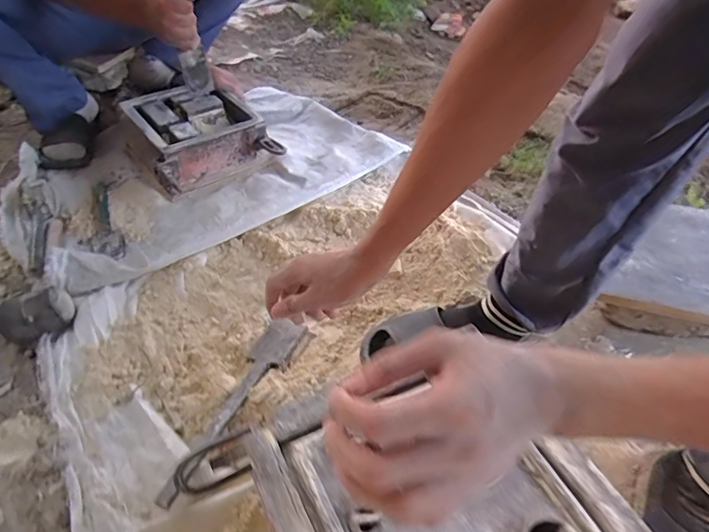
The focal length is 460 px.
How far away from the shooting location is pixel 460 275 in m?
0.796

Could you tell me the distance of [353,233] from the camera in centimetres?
89.1

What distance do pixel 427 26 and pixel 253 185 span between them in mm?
1739

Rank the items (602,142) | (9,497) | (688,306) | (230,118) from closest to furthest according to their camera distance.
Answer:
(602,142)
(9,497)
(688,306)
(230,118)

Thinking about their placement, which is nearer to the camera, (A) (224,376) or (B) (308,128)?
(A) (224,376)

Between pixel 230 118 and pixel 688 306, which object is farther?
pixel 230 118

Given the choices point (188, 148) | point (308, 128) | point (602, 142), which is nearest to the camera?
point (602, 142)

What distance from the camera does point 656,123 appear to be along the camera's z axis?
0.430 metres

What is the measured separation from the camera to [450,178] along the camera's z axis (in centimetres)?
38.4

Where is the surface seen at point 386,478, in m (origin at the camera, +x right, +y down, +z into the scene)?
(0.015, 0.104, 0.226)

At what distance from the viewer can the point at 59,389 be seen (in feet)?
1.982

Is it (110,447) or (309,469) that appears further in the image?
(110,447)

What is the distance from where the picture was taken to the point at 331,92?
137.3 centimetres

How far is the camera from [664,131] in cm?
43.7

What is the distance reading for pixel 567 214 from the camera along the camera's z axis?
520 mm

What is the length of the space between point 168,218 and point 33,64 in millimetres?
415

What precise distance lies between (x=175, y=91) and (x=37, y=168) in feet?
1.111

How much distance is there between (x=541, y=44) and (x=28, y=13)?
0.977m

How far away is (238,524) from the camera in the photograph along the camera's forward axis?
1.661 feet

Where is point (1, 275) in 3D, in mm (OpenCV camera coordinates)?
(-610, 17, 740)

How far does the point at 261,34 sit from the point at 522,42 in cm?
149.2

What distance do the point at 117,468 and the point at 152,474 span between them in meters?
0.047

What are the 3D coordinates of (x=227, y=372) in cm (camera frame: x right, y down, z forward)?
(-18.6, 15.5, 65.3)
